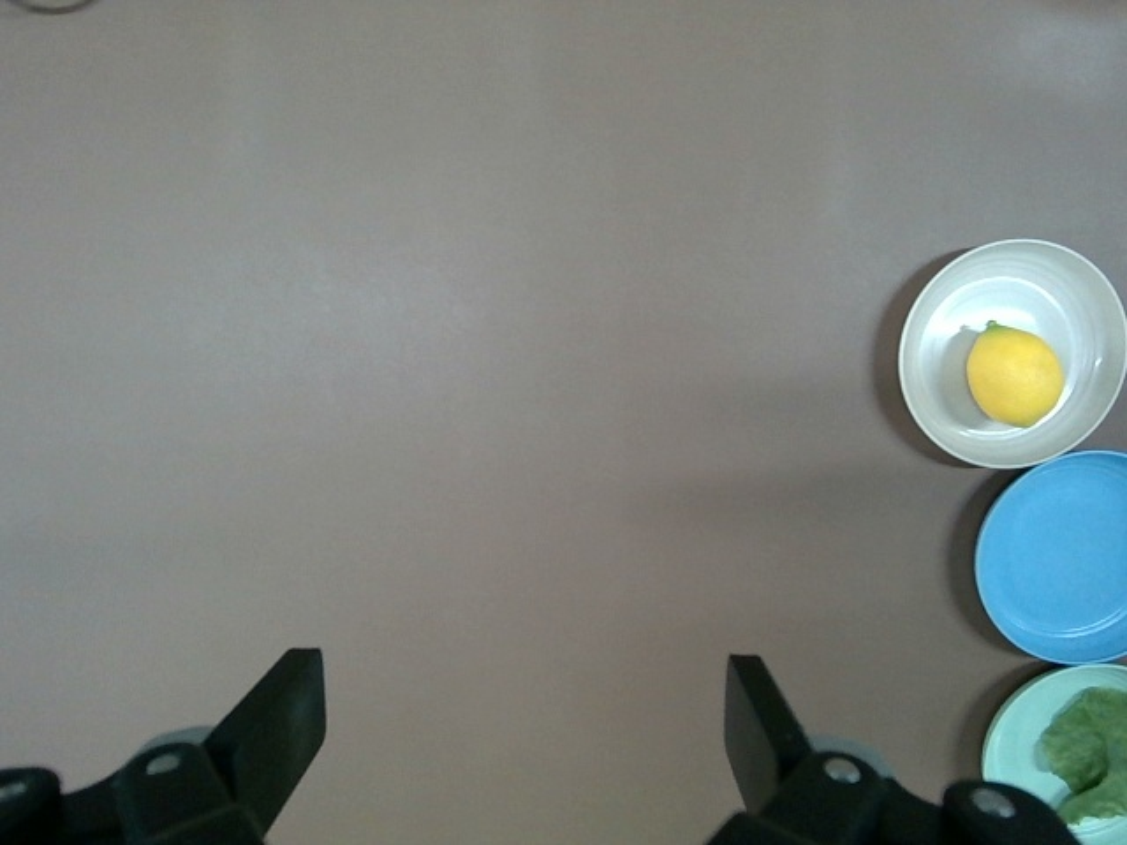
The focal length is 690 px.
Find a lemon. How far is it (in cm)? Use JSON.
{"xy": [1015, 377], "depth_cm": 54.6}
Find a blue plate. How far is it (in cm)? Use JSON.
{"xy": [1050, 558], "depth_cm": 62.4}
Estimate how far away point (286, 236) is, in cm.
60.2
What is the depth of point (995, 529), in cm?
61.8
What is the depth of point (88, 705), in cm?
65.0
